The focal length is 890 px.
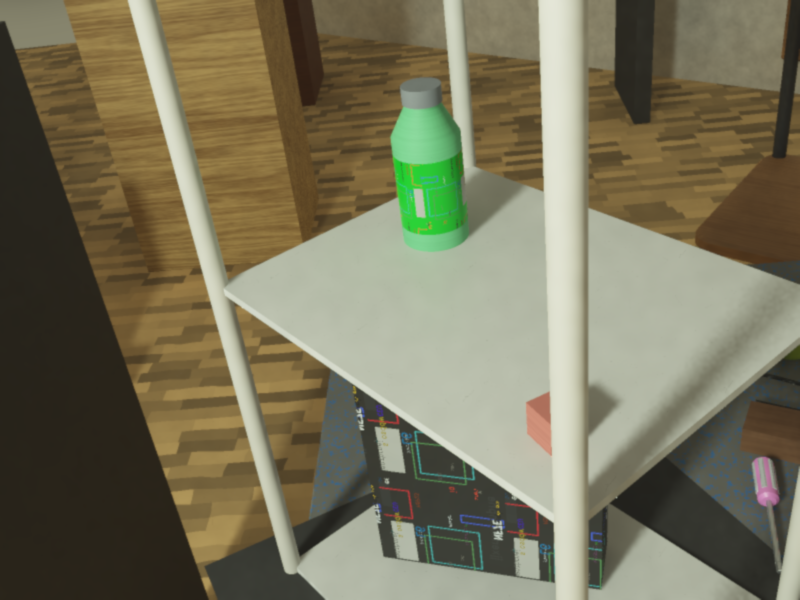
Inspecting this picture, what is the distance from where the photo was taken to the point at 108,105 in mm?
2452

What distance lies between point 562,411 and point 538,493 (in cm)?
8.9

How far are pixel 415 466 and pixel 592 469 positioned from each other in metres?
0.312

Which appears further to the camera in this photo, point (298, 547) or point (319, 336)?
point (298, 547)

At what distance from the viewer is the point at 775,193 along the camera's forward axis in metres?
1.774

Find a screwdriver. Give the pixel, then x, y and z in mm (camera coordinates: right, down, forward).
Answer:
(768, 498), at (352, 190, 854)

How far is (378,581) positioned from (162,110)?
0.475 meters

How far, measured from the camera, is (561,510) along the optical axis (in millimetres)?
436

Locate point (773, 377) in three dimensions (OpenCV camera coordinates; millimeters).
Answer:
(425, 88, 1017)

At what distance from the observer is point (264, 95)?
7.959 feet

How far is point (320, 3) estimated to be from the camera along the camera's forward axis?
15.069 ft

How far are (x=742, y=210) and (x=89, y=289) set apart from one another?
1211 mm

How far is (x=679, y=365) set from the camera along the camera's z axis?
547mm

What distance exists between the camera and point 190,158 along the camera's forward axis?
62.9 cm

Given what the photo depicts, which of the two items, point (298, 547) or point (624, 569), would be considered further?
point (298, 547)

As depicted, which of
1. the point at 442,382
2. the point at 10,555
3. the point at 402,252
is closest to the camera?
the point at 442,382

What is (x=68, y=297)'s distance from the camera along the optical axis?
118.3 centimetres

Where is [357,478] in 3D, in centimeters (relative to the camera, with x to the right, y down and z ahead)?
(-4.6, 19.2, 96.2)
